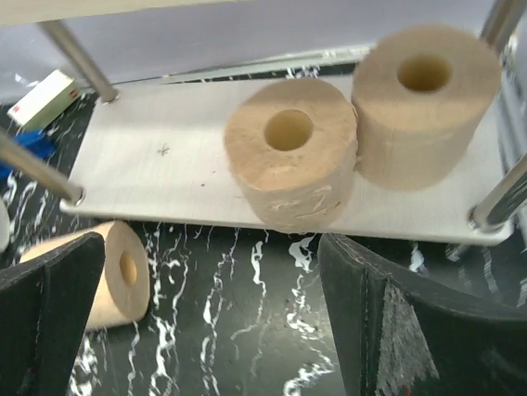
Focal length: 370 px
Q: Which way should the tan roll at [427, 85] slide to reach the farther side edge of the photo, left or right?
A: left
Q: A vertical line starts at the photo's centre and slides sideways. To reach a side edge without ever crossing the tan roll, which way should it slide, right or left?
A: left
